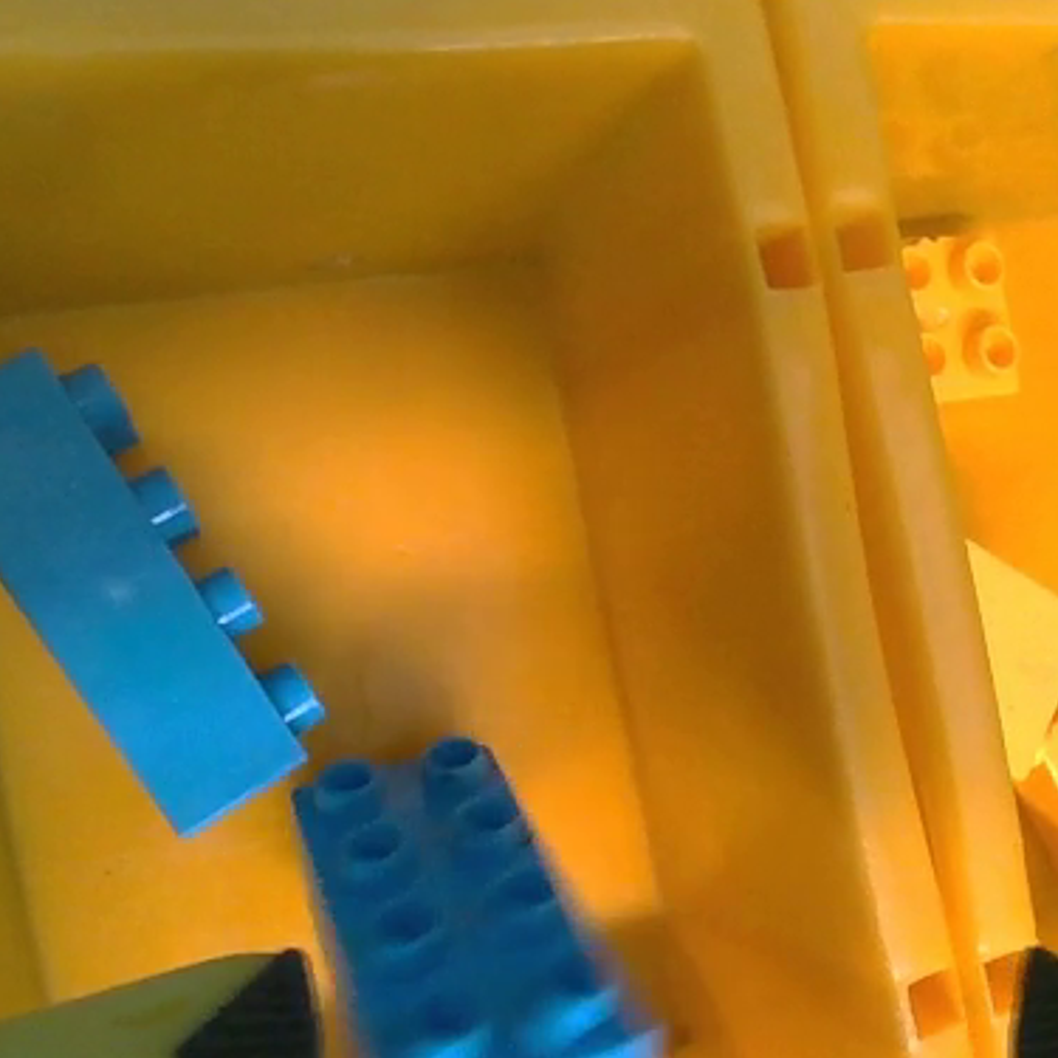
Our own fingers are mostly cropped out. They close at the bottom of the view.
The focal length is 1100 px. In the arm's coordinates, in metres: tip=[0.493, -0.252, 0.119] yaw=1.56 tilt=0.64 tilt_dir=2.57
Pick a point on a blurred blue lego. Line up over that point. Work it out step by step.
Blurred blue lego: at (478, 983)
Where the gripper would land: (550, 919)
Offset right in the image ≈ -0.008 m
Offset up in the image ≈ -0.006 m
Image right, in the arm's axes = (cos(yaw), sin(yaw)) = (cos(1.56), sin(1.56)) = (0.011, 1.000)
Image up, in the arm's axes = (-sin(yaw), cos(yaw)) = (-1.000, 0.011)
Move = offset right · image right + offset up · image up = -0.008 · (0.011, 1.000) + (-0.006) · (-1.000, 0.011) = (0.006, -0.008) m
New position = tip + move = (0.493, -0.252) + (0.006, -0.008) = (0.499, -0.260) m
Length of the move = √(0.006² + (-0.008)²) = 0.010 m
Already lined up (within 0.02 m)? 0.010 < 0.02, so yes
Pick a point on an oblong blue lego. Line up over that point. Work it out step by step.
Oblong blue lego: at (102, 585)
Where the gripper would land: (550, 919)
Offset right in the image ≈ -0.051 m
Offset up in the image ≈ 0.039 m
Image right, in the arm's axes = (cos(yaw), sin(yaw)) = (cos(1.56), sin(1.56)) = (0.011, 1.000)
Image up, in the arm's axes = (-sin(yaw), cos(yaw)) = (-1.000, 0.011)
Move = offset right · image right + offset up · image up = -0.051 · (0.011, 1.000) + 0.039 · (-1.000, 0.011) = (-0.040, -0.051) m
New position = tip + move = (0.493, -0.252) + (-0.040, -0.051) = (0.453, -0.303) m
Length of the move = √((-0.040)² + (-0.051)²) = 0.065 m
Already lined up (within 0.02 m)? 0.065 ≥ 0.02, so no
